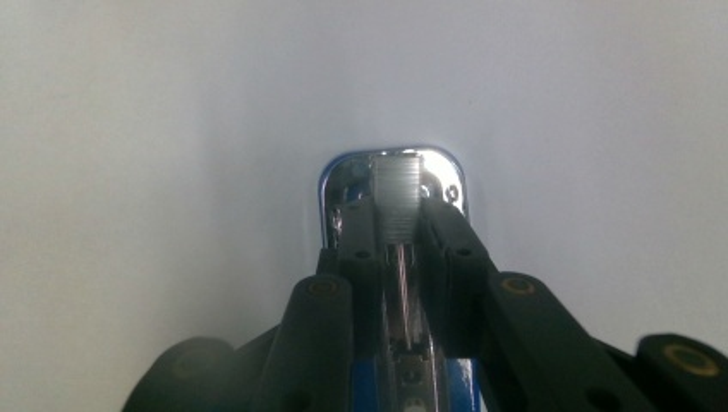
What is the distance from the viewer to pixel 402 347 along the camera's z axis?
0.100 m

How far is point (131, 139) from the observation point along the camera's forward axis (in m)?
0.161

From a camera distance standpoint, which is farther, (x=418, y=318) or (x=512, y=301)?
(x=418, y=318)

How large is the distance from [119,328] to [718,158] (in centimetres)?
25.4

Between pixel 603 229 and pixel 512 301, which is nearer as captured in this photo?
pixel 512 301

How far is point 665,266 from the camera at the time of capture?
0.146 meters

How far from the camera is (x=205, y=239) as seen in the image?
0.157 metres

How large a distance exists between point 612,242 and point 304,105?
0.137 meters

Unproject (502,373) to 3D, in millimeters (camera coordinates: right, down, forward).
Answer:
(23, 28, 61)

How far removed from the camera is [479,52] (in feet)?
0.507

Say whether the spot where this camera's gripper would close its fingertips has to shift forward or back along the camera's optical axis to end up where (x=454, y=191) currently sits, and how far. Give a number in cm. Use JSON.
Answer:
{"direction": "forward", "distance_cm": 2.3}

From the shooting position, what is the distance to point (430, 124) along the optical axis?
154 mm

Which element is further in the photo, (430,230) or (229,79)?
(229,79)

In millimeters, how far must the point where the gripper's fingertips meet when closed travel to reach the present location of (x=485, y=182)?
59

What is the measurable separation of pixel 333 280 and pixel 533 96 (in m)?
0.125

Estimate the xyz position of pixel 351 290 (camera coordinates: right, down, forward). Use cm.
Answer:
(-0.2, 1.6, 6.9)

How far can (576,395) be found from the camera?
0.046 meters

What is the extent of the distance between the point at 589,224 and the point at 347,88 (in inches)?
4.44

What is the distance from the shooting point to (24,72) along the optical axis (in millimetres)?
165

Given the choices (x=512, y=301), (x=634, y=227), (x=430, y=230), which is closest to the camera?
(x=512, y=301)

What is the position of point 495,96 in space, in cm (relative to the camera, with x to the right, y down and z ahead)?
(5.4, -4.5, 15.3)

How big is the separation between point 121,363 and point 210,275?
0.053 meters

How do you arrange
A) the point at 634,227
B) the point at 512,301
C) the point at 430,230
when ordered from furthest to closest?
the point at 634,227
the point at 430,230
the point at 512,301

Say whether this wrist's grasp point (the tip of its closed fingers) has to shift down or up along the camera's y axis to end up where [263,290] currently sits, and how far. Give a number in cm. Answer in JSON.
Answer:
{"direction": "down", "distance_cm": 2.9}

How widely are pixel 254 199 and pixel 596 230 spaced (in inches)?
5.50

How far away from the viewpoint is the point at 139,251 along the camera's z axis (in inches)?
6.24

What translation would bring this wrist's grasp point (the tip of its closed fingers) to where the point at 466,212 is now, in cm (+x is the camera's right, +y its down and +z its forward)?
(3.2, -0.4, 3.6)
